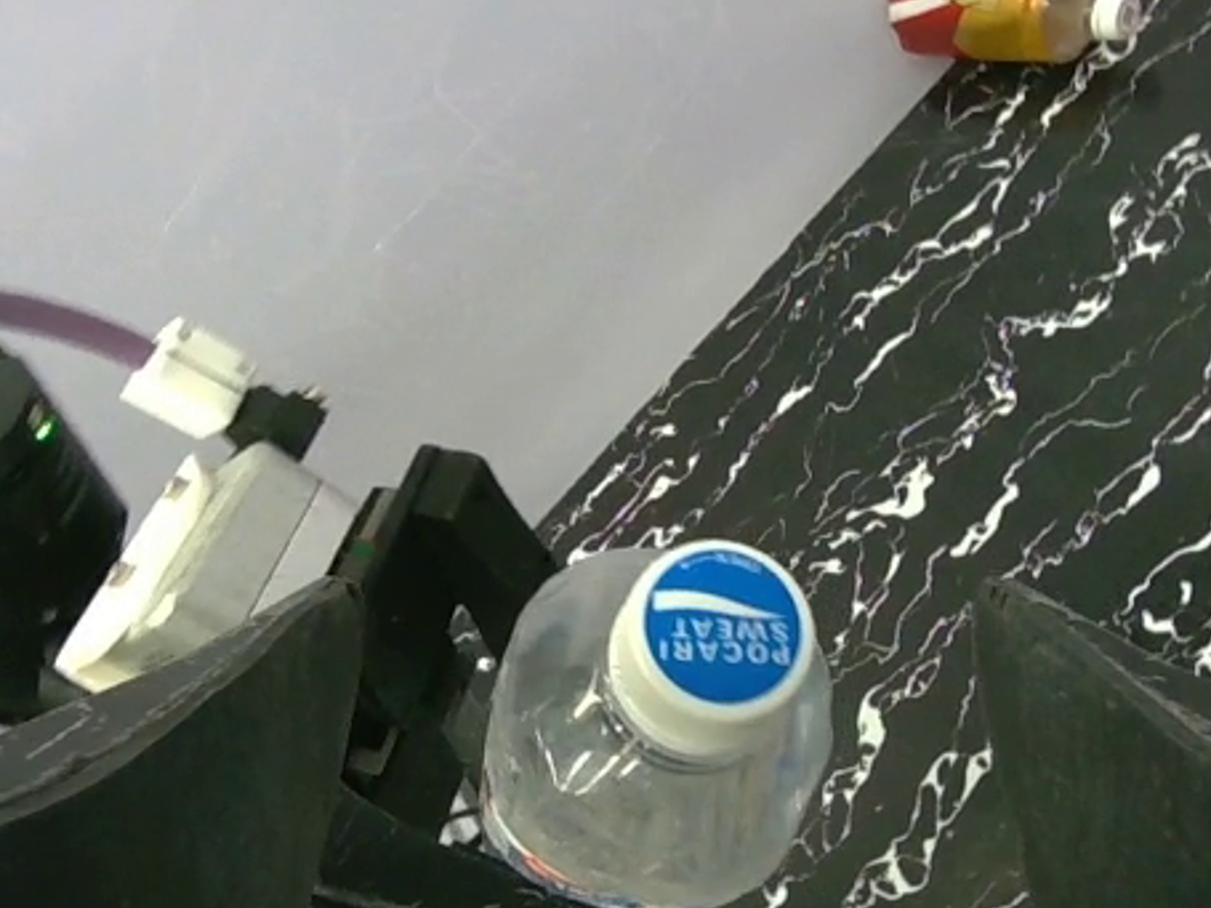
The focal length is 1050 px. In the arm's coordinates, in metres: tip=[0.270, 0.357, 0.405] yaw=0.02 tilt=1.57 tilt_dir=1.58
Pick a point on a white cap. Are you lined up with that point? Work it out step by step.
White cap: at (711, 640)
Where the gripper would land if lowered vertically: (725, 659)
Error right in the picture ≈ -0.002 m
Error up in the picture ≈ 0.003 m
Picture right, in the arm's axes = (cos(yaw), sin(yaw)) = (cos(0.02), sin(0.02)) = (1.000, 0.020)
Picture up, in the arm's axes = (-sin(yaw), cos(yaw)) = (-0.020, 1.000)
Move = error right × picture right + error up × picture up = -0.002 × (1.000, 0.020) + 0.003 × (-0.020, 1.000) = (-0.002, 0.003) m
New position = tip + move = (0.270, 0.357) + (-0.002, 0.003) = (0.268, 0.360) m
Length of the move = √((-0.002)² + 0.003²) = 0.004 m
Lined up (within 0.02 m)? 0.004 < 0.02, so yes
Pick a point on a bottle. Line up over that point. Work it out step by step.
Bottle: at (658, 738)
Where the gripper would land if lowered vertically: (725, 659)
Error right in the picture ≈ -0.017 m
Error up in the picture ≈ -0.006 m
Picture right, in the arm's axes = (cos(yaw), sin(yaw)) = (cos(0.02), sin(0.02)) = (1.000, 0.020)
Picture up, in the arm's axes = (-sin(yaw), cos(yaw)) = (-0.020, 1.000)
Move = error right × picture right + error up × picture up = -0.017 × (1.000, 0.020) + (-0.006) × (-0.020, 1.000) = (-0.017, -0.006) m
New position = tip + move = (0.270, 0.357) + (-0.017, -0.006) = (0.253, 0.351) m
Length of the move = √((-0.017)² + (-0.006)²) = 0.018 m
Lined up before moving (within 0.02 m)? 0.018 < 0.02, so yes
